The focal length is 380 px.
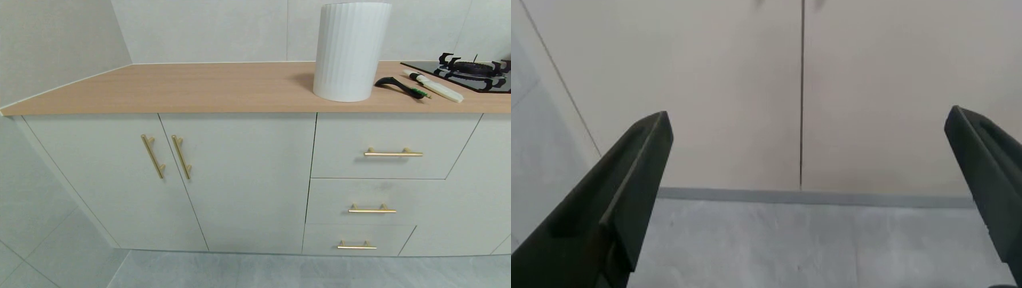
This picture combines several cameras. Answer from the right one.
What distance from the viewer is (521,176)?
58.0 centimetres

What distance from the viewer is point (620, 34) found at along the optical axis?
0.537 metres

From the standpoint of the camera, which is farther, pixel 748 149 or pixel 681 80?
pixel 748 149

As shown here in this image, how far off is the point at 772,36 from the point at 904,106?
0.244m

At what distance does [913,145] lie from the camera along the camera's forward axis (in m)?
0.645

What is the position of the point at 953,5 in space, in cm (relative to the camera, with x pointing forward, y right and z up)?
(46.6, 24.2, 18.1)

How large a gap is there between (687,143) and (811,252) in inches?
13.38

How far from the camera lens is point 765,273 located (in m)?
0.744

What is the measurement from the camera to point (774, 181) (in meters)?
0.739

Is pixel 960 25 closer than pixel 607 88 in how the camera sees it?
Yes

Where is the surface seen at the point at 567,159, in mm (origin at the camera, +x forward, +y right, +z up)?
(679, -360, -27)

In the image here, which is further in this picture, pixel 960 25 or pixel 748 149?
pixel 748 149

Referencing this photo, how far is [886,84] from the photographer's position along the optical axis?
0.561m

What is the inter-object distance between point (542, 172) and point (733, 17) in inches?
16.10

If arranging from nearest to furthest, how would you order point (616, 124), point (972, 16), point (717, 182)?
1. point (972, 16)
2. point (616, 124)
3. point (717, 182)

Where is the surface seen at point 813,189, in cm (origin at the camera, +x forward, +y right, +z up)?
(75.1, 9.3, -9.0)

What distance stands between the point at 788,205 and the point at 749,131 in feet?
0.899

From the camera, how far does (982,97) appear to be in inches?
22.15

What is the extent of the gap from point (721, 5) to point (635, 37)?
0.139 m

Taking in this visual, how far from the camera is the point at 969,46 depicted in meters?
0.504

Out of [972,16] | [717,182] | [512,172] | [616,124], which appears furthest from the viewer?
[717,182]

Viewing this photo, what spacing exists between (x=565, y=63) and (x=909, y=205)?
73.3 centimetres

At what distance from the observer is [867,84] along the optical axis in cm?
56.2
